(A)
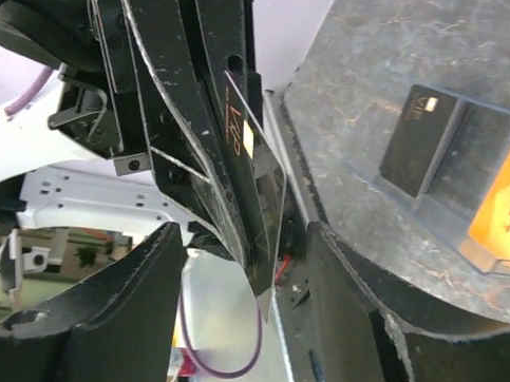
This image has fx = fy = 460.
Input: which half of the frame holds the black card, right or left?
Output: right
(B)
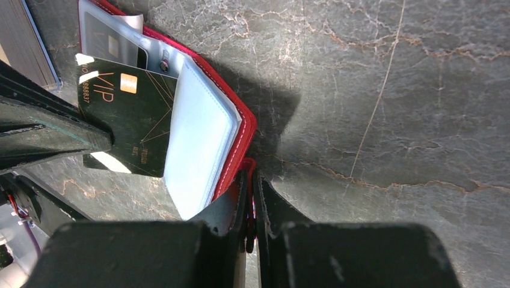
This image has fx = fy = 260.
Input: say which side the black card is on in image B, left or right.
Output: left
